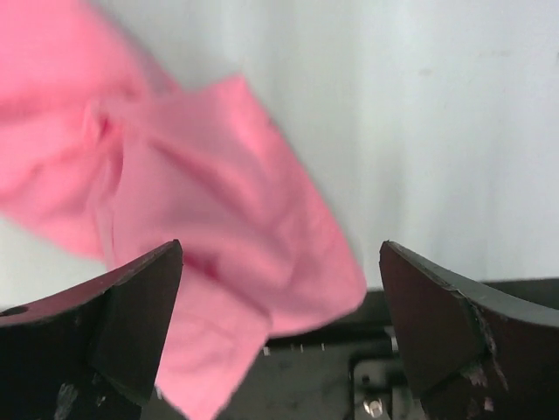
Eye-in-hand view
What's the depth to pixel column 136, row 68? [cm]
22.0 cm
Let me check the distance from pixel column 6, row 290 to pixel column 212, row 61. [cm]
23.3 cm
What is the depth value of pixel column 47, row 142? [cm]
24.7 cm
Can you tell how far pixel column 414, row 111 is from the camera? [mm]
254 mm
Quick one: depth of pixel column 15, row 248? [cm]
25.5 cm
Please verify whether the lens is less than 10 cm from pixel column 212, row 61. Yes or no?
no
